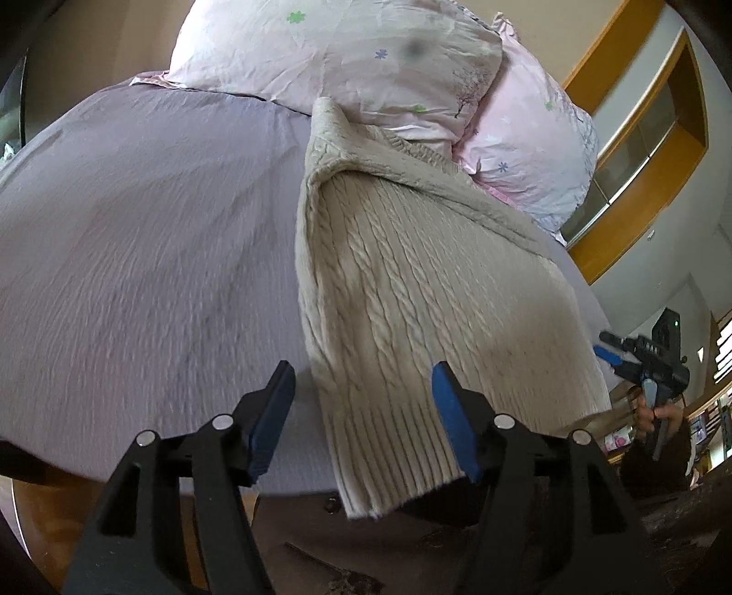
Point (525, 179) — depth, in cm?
around 51.8cm
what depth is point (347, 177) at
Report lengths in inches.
around 10.3in
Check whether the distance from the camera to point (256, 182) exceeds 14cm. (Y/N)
Y
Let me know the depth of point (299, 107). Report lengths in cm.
around 33.4cm
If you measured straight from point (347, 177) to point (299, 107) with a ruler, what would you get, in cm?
around 19.2cm
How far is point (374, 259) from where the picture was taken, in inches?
around 7.8in
